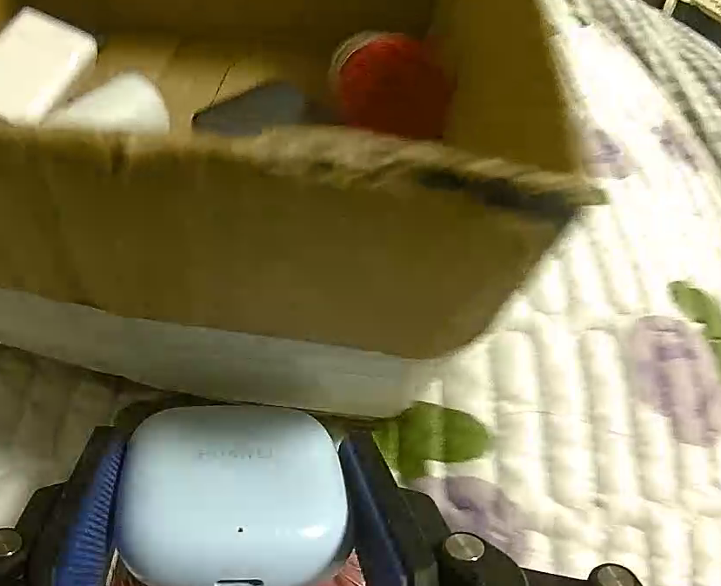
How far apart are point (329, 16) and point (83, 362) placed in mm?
189

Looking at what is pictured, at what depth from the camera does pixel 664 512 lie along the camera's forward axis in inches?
5.12

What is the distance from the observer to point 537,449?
0.143 meters

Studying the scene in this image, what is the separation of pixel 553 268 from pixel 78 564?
0.551 ft

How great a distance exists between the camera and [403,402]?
0.132 m

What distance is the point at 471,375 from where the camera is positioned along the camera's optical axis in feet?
0.518

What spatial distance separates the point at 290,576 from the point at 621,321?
0.136m

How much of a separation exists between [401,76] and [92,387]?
134mm

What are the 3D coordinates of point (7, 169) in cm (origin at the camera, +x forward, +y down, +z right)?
(6.2, -1.8, -4.9)

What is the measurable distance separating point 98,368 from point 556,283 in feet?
0.480

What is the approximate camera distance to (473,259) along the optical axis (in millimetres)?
77

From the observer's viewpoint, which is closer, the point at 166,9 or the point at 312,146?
the point at 312,146

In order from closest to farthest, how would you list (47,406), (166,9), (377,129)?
(47,406)
(377,129)
(166,9)

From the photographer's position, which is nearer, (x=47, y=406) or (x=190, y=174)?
(x=190, y=174)

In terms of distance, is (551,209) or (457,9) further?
(457,9)

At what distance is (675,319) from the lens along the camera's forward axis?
0.564 ft

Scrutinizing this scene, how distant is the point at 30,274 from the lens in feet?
0.283

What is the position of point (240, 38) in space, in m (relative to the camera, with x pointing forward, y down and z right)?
(0.234, -0.123, -0.053)

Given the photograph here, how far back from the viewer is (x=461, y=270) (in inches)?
3.14

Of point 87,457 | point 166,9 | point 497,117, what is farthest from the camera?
point 166,9

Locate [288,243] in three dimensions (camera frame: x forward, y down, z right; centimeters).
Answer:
(7.6, -0.7, -1.0)

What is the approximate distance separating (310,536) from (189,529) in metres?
0.022

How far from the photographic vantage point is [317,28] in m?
0.231
